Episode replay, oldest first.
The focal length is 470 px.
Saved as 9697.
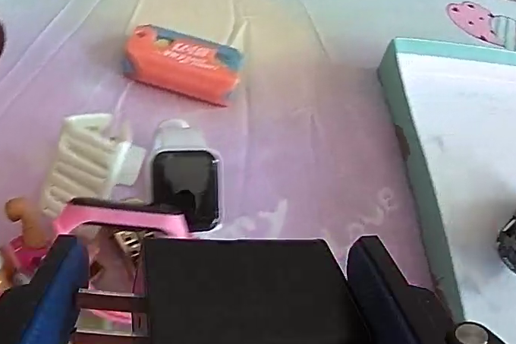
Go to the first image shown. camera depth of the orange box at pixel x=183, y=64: 266mm
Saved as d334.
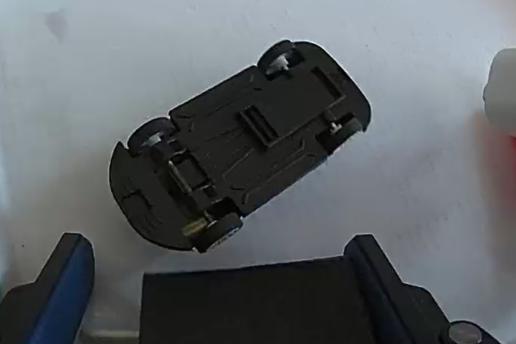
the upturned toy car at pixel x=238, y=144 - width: 33mm
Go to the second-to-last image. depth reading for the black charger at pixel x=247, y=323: 93mm
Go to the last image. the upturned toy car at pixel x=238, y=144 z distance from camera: 118mm
